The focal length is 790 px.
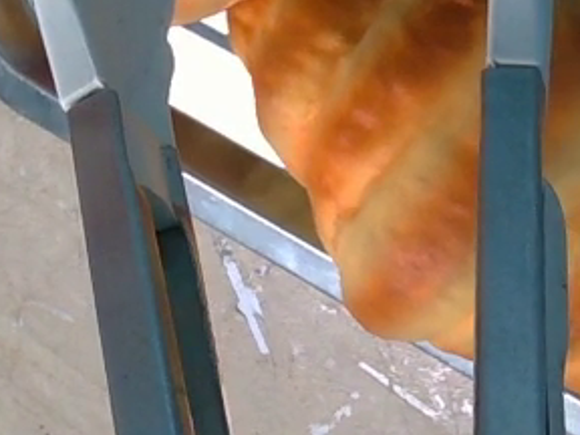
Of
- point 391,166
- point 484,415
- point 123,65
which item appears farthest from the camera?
point 391,166

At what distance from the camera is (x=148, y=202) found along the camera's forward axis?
0.092 metres

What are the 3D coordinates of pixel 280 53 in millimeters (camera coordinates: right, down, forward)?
(-2, -32, 159)

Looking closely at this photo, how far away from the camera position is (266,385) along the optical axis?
0.787 feet

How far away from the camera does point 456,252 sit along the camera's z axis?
14.2 cm

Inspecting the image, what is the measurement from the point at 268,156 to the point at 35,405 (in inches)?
5.91

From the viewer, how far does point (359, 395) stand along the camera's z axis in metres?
0.226

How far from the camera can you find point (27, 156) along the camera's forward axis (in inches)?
9.69

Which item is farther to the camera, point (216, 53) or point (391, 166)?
point (216, 53)

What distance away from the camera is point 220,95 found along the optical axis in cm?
20.7

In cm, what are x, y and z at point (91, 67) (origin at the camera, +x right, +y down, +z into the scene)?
(-2.3, -1.7, 9.4)

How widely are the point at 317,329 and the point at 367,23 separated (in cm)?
9.9

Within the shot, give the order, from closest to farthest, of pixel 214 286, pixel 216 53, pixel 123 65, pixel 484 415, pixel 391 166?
pixel 484 415 < pixel 123 65 < pixel 391 166 < pixel 216 53 < pixel 214 286

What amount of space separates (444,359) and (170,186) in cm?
13.0

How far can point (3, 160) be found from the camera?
252 mm

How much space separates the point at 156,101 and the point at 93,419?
20.8 centimetres

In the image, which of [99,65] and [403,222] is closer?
[99,65]

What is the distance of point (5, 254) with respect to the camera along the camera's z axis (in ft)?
0.881

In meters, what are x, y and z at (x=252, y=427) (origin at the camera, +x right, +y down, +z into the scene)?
(-0.012, 0.067, 0.249)

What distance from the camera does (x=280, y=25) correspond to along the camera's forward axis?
0.522ft

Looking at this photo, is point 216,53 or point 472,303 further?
point 216,53

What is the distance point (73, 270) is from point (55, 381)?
50mm

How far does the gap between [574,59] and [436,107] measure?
0.082 ft
